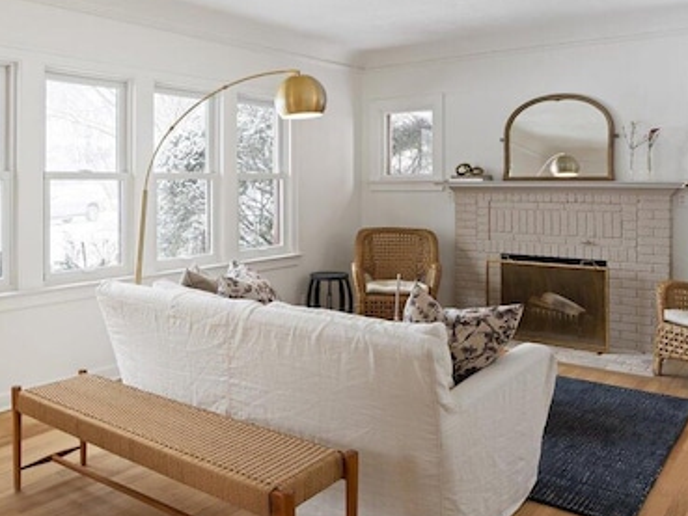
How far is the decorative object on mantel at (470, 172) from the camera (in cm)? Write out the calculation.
Endpoints: (453, 173), (493, 176)
Actual size ≈ 34.6 cm
Size in pixels = √((493 − 453)² + (176 − 173)²) = 40 px
Focal length ≈ 700 px
Depth = focal length × actual size ÷ size in pixels = 700 × 34.6 ÷ 40 = 605.5 cm
